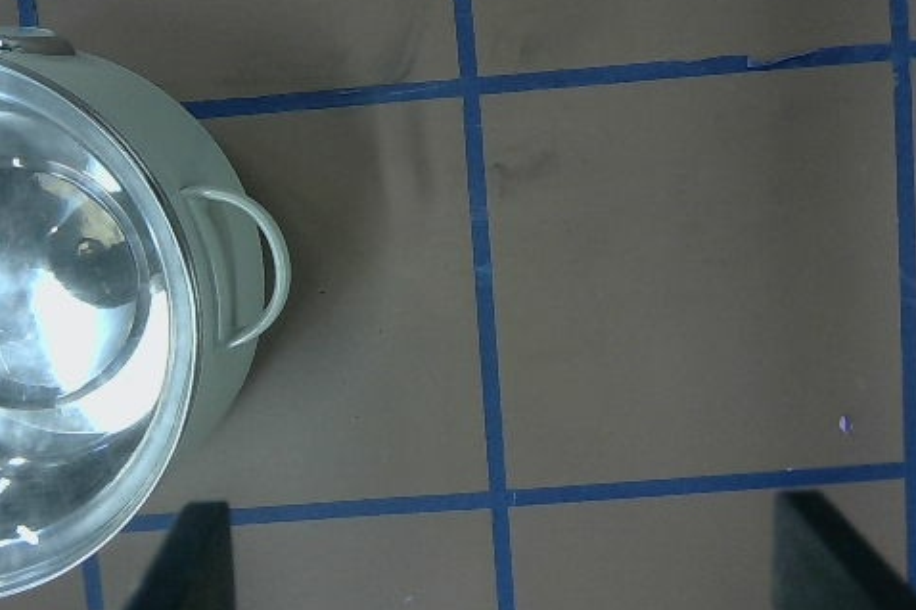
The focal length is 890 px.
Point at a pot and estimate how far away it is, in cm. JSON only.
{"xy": [39, 309], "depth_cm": 46.2}
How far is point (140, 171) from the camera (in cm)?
36.4
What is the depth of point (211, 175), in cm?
42.5
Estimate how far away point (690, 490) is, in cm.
51.0
